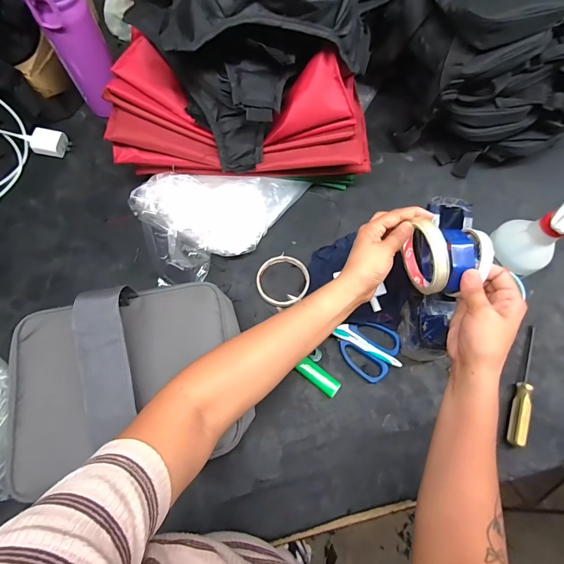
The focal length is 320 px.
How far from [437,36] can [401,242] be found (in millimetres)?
363

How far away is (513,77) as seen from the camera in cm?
48.4

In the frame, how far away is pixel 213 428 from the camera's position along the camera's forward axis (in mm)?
297

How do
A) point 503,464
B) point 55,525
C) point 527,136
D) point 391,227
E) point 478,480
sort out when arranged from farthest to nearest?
point 527,136 > point 503,464 > point 391,227 > point 478,480 > point 55,525

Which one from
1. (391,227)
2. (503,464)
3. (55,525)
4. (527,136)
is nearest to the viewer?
(55,525)

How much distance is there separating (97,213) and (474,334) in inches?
22.78

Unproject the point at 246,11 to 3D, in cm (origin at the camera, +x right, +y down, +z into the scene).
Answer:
(-4.2, -32.0, 38.1)

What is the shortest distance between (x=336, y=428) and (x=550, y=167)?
0.64 m

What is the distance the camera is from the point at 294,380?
1.514ft

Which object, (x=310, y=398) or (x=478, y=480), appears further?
(x=310, y=398)

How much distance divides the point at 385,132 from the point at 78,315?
0.60 meters

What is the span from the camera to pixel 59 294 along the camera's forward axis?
49.6cm

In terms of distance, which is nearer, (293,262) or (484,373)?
(484,373)

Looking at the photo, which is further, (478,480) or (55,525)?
(478,480)

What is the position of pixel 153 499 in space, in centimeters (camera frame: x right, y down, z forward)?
(-8.8, 14.9, 22.1)

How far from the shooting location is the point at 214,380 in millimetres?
303

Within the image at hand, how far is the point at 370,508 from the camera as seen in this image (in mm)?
410

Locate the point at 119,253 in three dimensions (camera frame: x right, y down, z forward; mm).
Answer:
(-267, -48, 529)

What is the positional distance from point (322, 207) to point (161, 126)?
284mm

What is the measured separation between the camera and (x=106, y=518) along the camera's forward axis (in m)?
0.19

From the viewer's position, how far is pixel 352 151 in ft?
1.61

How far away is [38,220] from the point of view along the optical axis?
0.53 meters

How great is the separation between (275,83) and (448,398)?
0.46 metres
